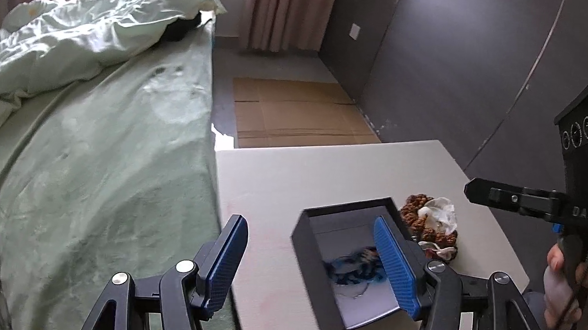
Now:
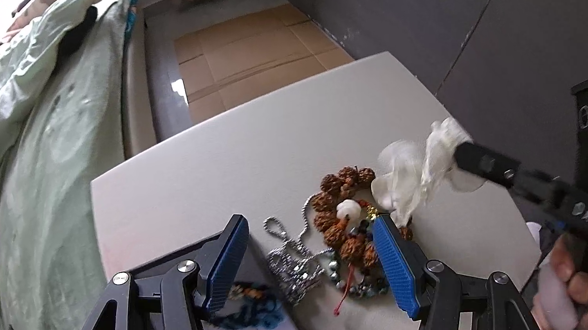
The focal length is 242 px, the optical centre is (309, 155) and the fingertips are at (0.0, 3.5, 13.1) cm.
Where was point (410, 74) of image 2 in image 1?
[450, 156]
